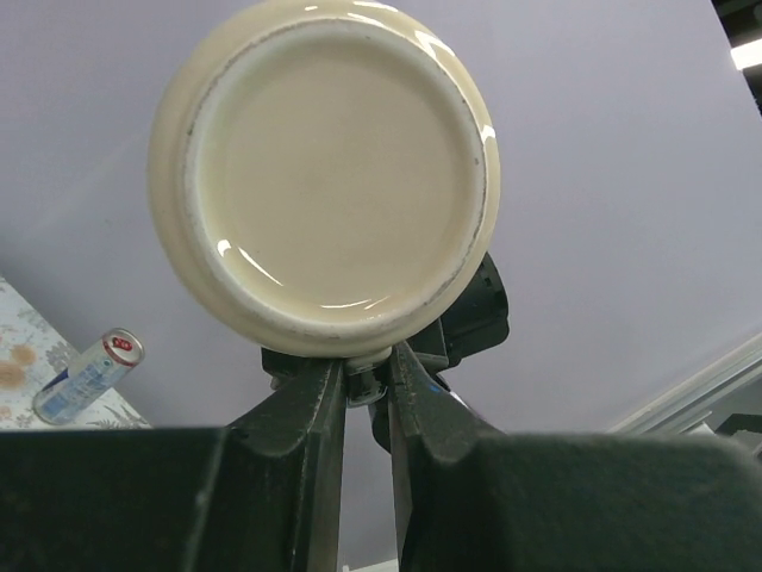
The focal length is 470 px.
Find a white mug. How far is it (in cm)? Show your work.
Position in the image: (324, 163)
Endpoints: (149, 178), (499, 178)
Apparent size = 499 - 149 = 350 px
Actual size ~ 7.5 cm
Distance from the camera = focal length * actual size / apparent size = 470 * 7.5 / 350 = 10.1 cm
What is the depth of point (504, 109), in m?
0.623
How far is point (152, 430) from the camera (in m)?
0.034
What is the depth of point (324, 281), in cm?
10.5
